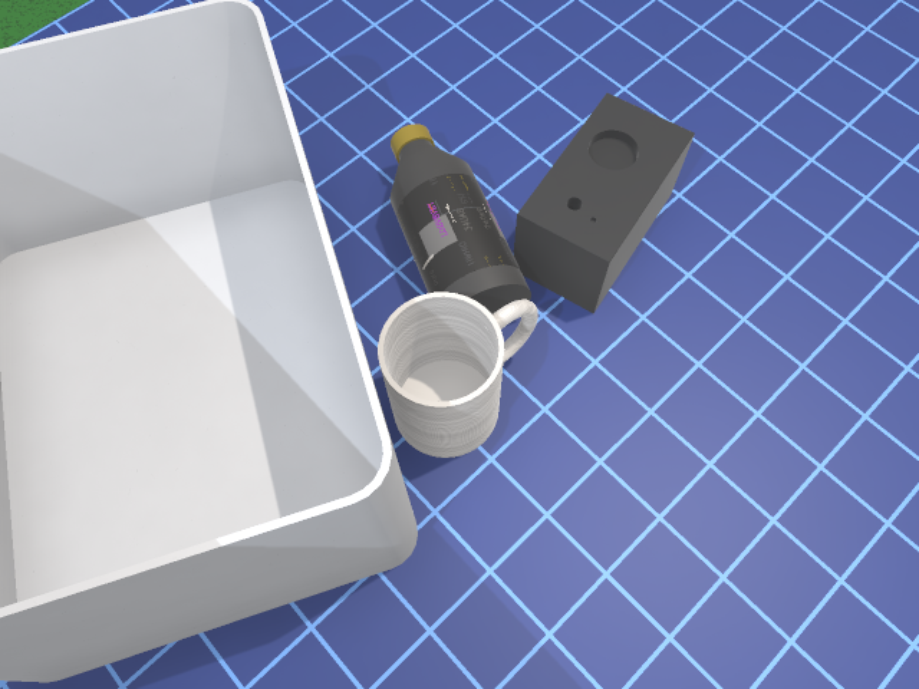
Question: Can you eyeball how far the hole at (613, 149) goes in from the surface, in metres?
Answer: 0.008 m

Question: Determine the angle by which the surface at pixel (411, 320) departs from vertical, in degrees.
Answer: 0 deg

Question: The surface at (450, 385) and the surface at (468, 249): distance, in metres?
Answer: 0.091 m

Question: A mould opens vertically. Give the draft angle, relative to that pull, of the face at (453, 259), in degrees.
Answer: 66 deg

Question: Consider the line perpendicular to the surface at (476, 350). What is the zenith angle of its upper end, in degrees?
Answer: 90 deg

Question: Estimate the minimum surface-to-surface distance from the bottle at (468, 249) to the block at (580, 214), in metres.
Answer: 0.005 m

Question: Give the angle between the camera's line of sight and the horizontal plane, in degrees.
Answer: 65 deg

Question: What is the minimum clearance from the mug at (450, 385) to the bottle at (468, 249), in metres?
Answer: 0.008 m

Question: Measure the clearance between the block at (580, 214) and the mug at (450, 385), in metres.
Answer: 0.045 m

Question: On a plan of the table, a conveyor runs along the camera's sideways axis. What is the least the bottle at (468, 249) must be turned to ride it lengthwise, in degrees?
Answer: 69 deg

